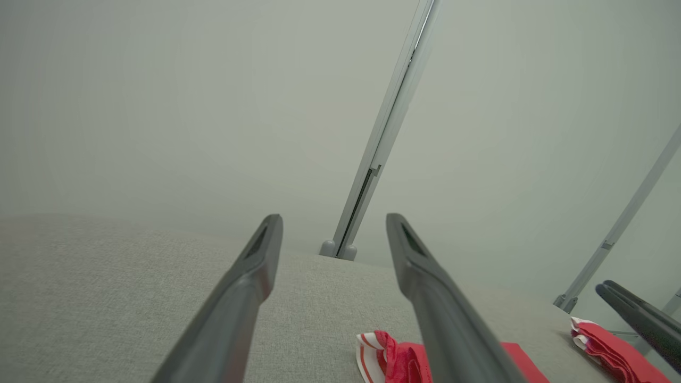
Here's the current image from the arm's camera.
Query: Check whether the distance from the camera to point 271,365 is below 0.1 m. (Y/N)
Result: N
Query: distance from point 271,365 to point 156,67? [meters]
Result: I get 0.646 m.
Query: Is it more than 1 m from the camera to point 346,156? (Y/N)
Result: N
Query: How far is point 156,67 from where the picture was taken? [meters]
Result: It's about 0.552 m away.
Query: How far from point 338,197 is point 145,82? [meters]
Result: 0.527 m or so.
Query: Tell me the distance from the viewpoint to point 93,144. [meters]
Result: Depth: 0.583 m.
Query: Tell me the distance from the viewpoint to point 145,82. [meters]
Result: Approximately 0.558 m.
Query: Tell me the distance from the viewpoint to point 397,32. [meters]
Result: That's 0.610 m.
